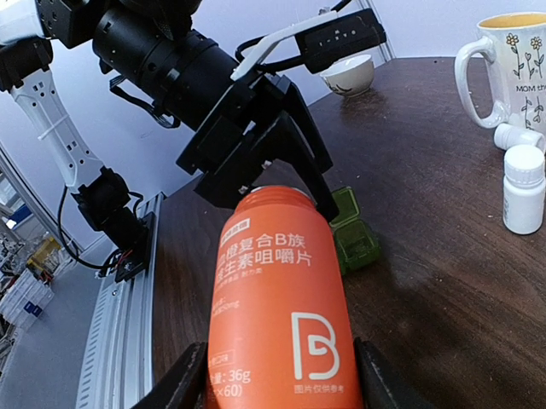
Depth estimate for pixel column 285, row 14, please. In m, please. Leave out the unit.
0.613
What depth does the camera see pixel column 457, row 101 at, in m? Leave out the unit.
0.344
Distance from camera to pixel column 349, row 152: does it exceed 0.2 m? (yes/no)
Yes
